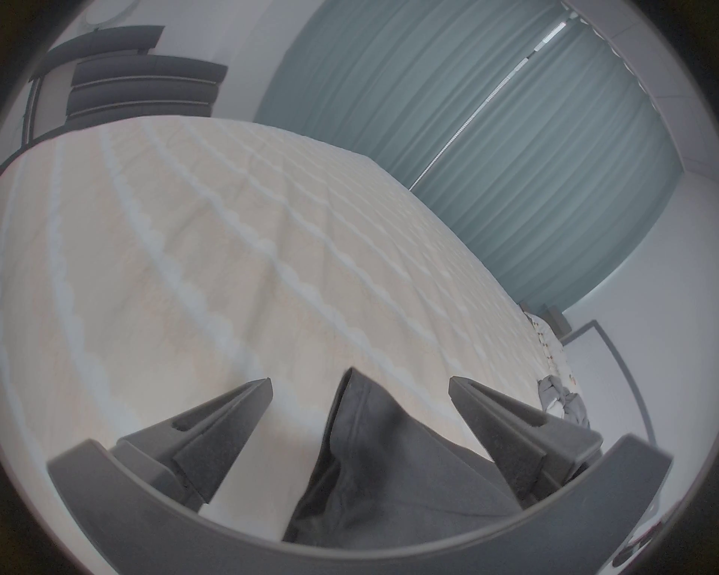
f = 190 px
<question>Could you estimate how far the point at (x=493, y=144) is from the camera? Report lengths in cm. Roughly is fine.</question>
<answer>95</answer>
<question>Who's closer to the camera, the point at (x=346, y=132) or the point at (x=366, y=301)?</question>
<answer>point at (x=366, y=301)</answer>
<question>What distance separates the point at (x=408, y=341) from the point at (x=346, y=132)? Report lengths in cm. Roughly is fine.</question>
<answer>171</answer>
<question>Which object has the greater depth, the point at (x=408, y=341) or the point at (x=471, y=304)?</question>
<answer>point at (x=471, y=304)</answer>
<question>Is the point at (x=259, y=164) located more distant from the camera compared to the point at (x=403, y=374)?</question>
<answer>Yes.</answer>
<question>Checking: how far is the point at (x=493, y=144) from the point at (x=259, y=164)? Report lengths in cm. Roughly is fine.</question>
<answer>149</answer>
